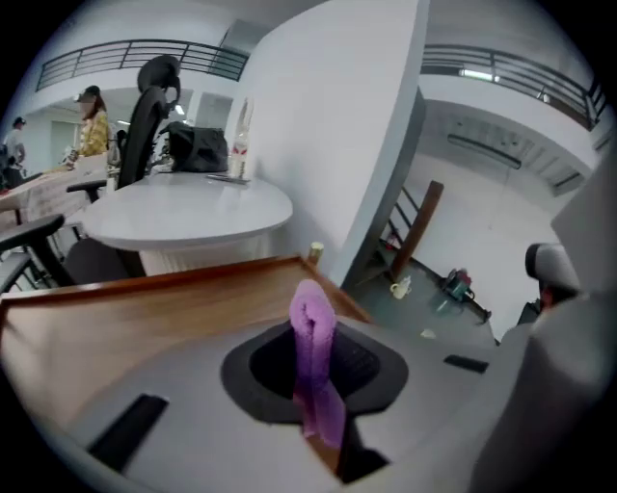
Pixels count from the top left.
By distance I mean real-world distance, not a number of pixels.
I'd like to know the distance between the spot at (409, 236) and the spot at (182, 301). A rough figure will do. 68 in
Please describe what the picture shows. The picture shows a wide-angle view of an indoor workspace with a wooden-surfaced tray in front of the gripper, a round table, a black office chair, people in the background and an upper level with railings.
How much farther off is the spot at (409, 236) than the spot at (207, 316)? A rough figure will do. 48 in
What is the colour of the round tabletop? The round tabletop is white.
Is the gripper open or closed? The gripper appears to be closed around a soft purple object.
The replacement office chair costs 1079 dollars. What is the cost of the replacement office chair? 1079 dollars
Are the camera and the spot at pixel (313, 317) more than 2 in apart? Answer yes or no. yes
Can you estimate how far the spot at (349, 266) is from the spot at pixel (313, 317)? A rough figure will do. 17 in
